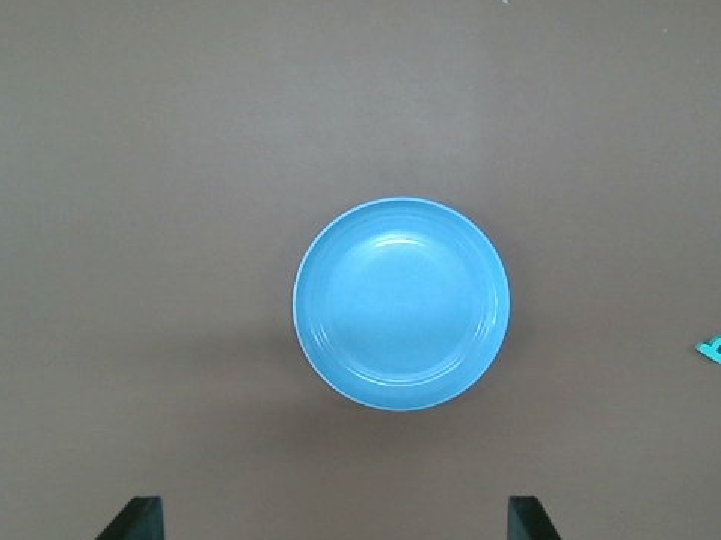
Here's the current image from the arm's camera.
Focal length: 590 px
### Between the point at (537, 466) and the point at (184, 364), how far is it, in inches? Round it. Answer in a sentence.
The estimated distance from the point at (537, 466) to the point at (184, 364) is 14 in.

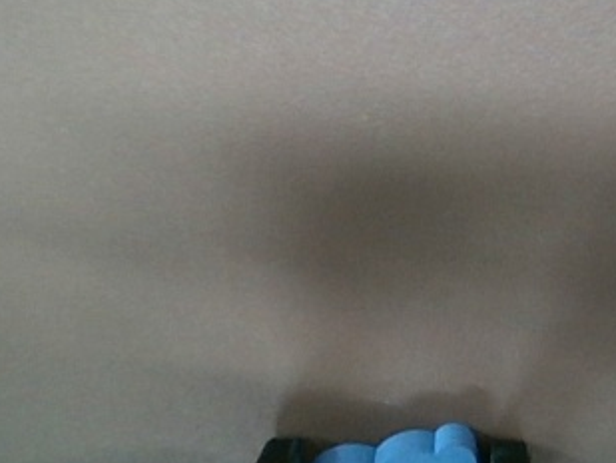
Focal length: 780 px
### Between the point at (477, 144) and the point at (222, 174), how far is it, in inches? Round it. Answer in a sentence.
The estimated distance from the point at (477, 144) to the point at (222, 174) is 2 in.

